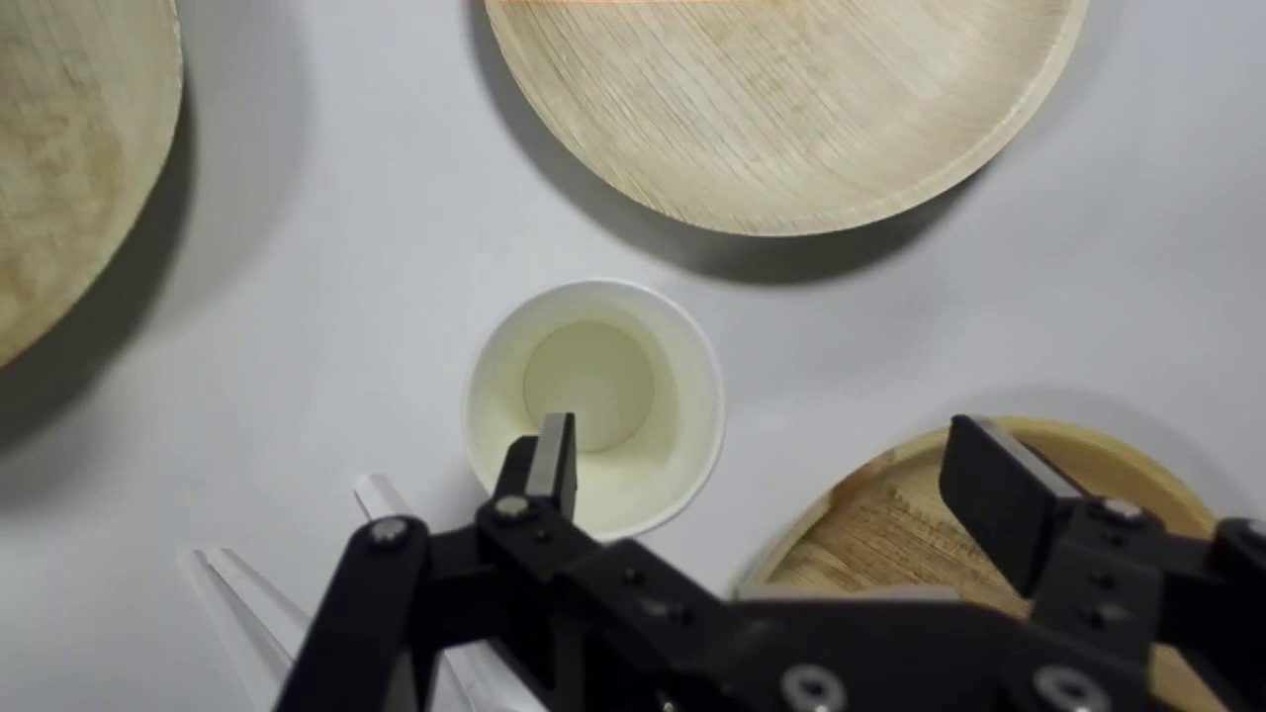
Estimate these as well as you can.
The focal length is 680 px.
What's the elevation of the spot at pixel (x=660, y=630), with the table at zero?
It's 20.7 centimetres up.
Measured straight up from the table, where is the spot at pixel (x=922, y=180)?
It's 2.2 centimetres up.
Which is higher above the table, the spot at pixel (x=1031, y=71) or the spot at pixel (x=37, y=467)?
It's the spot at pixel (x=1031, y=71).
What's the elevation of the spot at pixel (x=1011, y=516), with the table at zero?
It's 16.2 centimetres up.
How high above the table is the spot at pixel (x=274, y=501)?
Its height is 0.0 centimetres.
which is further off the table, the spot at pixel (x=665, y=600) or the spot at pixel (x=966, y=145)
It's the spot at pixel (x=665, y=600).
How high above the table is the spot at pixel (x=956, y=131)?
It's 1.6 centimetres up.
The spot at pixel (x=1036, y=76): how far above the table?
Its height is 2.3 centimetres.
